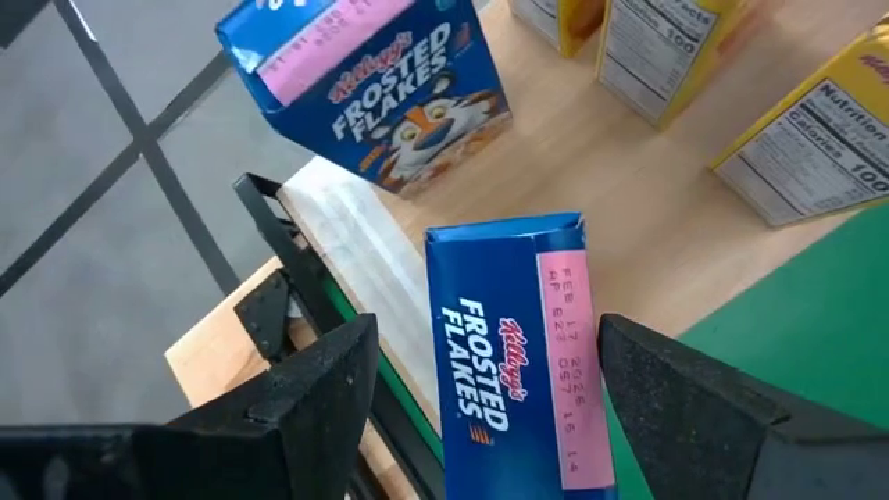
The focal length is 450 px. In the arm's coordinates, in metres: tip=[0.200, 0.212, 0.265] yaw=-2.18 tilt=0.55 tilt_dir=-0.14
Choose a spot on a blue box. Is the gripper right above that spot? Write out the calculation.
Blue box: pixel (517, 349)
Spot straight below the gripper: (490, 332)
Error right in the image ~ 0.007 m
Error up in the image ~ -0.003 m
Image right, in the arm's axes = (cos(yaw), sin(yaw)) = (cos(-2.18), sin(-2.18)) = (-0.572, -0.820)
Image up, in the arm's axes = (-sin(yaw), cos(yaw)) = (0.820, -0.572)
Move = error right * image right + error up * image up = 0.007 * (-0.572, -0.820) + (-0.003) * (0.820, -0.572) = (-0.006, -0.004) m
Target = tip + move = (0.200, 0.212) + (-0.006, -0.004) = (0.194, 0.208) m
Distance to move = sqrt((-0.006)**2 + (-0.004)**2) = 0.007 m
Lined up (within 0.02 m)? 0.007 < 0.02, so yes
